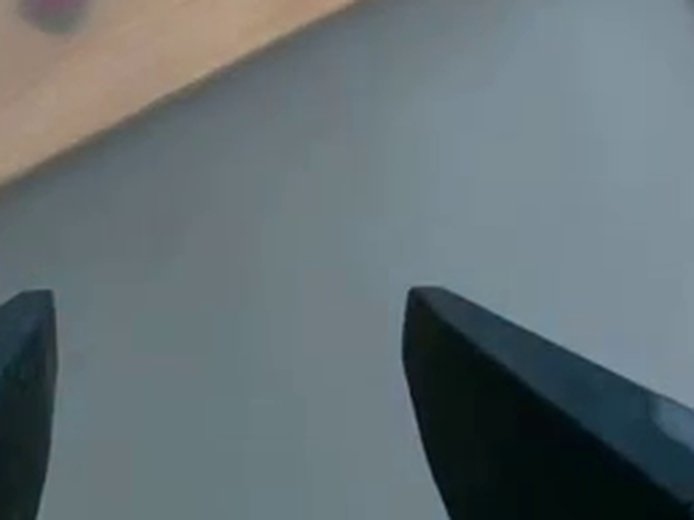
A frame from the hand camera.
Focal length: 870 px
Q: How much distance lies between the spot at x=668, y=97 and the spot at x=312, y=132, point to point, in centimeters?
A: They're about 16.5 cm apart.
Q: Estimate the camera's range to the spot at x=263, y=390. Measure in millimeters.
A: Approximately 323 mm.
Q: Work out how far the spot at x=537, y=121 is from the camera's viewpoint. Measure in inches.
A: About 15.0 in from the camera.
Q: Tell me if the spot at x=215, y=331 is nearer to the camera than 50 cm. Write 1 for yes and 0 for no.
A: 1
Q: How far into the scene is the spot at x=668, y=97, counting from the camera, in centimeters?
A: It's about 40.8 cm away.
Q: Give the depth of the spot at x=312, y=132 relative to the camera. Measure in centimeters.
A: I'd say 34.4 cm.
